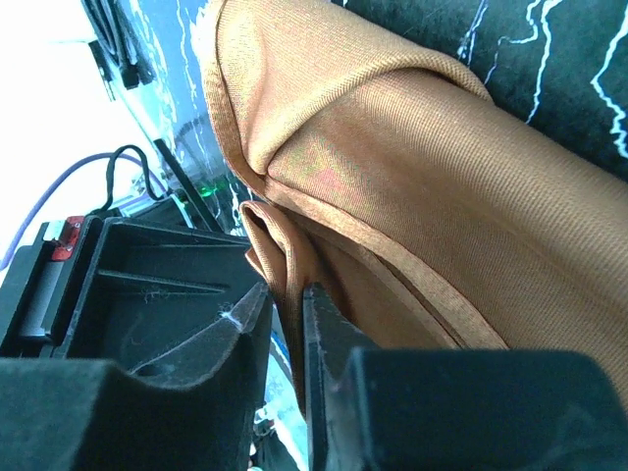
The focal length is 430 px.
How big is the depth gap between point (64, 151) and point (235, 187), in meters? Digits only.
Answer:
0.33
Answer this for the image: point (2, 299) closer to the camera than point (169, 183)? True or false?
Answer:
True.
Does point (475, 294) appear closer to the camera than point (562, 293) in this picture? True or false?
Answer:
False.
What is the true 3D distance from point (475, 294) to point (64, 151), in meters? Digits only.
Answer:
0.67
